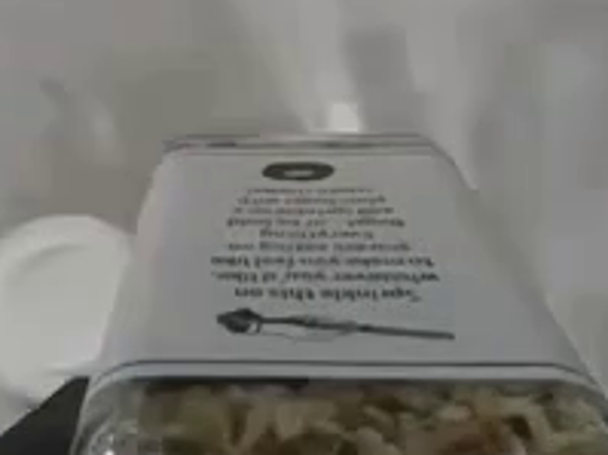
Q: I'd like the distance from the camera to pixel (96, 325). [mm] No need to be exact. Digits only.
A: 223
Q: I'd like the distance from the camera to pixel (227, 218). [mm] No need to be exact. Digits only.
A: 108
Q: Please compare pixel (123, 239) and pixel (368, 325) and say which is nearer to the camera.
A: pixel (368, 325)
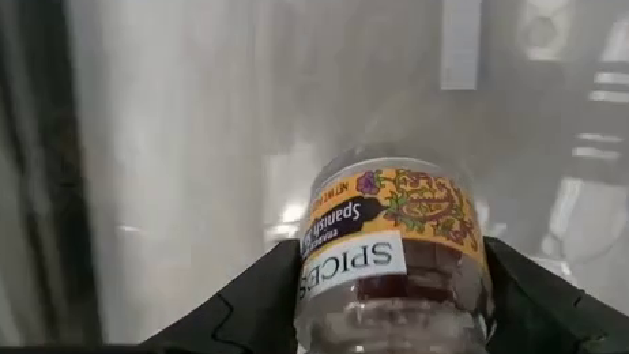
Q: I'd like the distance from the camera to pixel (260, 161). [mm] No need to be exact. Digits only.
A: 147
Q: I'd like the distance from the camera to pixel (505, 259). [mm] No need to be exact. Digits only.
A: 88
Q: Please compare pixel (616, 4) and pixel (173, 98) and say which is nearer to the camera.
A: pixel (616, 4)
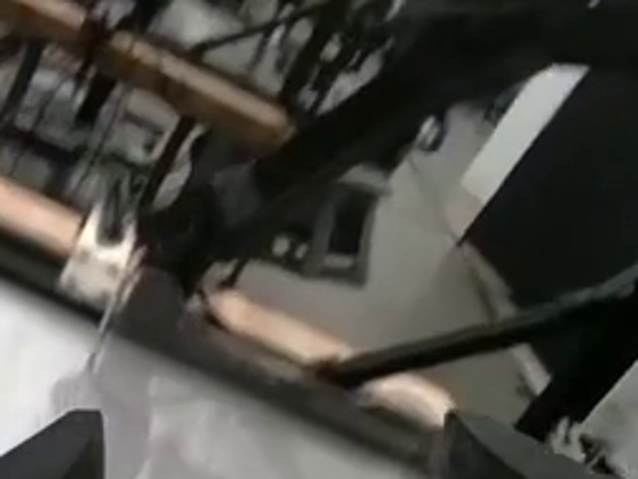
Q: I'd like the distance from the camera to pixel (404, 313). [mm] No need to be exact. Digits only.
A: 3645
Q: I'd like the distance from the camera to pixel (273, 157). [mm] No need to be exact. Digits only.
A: 631
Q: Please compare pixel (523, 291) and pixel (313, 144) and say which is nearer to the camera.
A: pixel (313, 144)
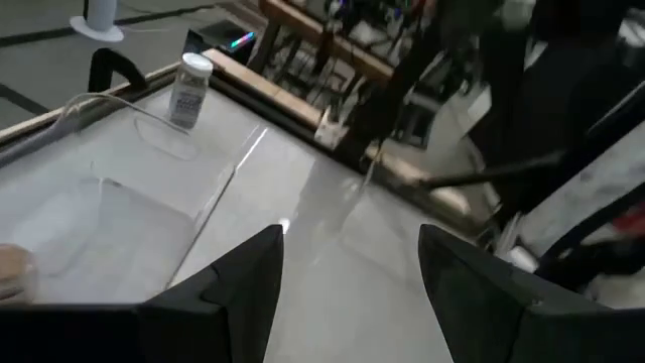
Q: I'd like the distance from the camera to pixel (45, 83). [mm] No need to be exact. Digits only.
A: 1695
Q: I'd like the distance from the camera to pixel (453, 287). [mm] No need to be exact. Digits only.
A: 83
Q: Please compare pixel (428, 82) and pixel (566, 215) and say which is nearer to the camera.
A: pixel (566, 215)
